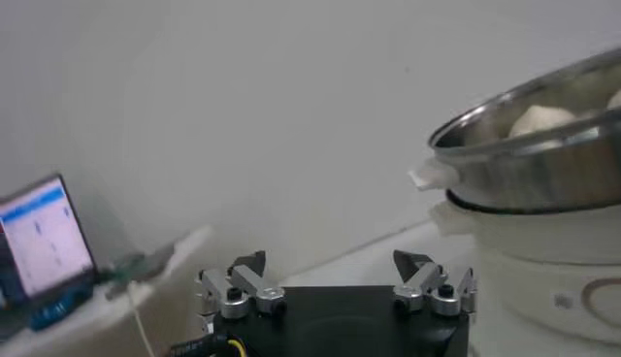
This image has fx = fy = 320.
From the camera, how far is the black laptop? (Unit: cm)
about 71.4 cm
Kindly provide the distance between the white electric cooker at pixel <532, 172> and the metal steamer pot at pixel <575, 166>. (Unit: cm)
about 2.9 cm
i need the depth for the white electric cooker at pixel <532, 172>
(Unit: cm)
about 26.2 cm
